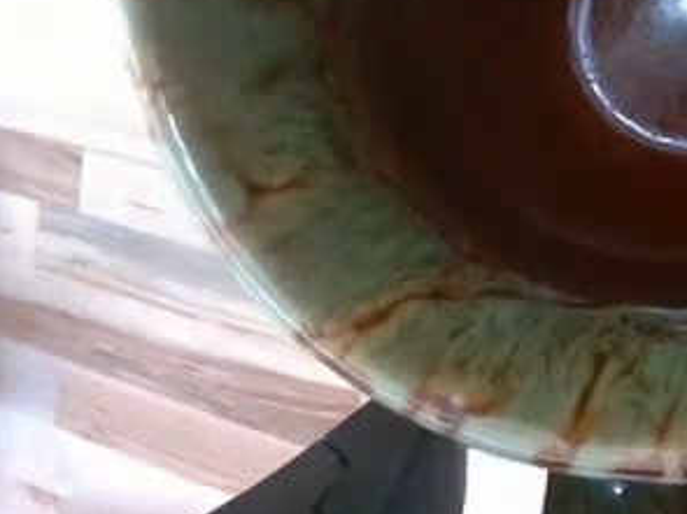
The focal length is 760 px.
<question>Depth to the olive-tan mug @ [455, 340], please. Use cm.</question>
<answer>6.5 cm</answer>
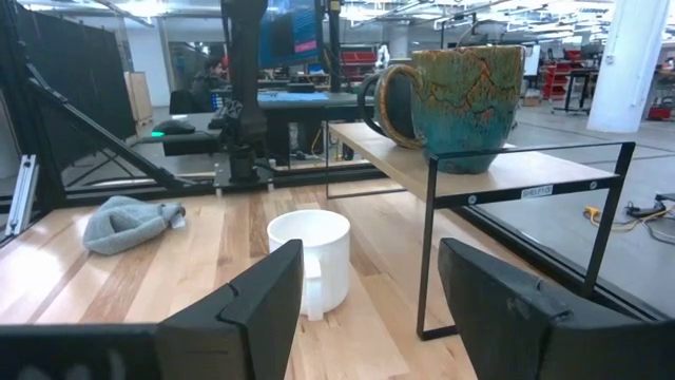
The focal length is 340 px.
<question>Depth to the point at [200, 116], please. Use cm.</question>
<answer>134.9 cm</answer>
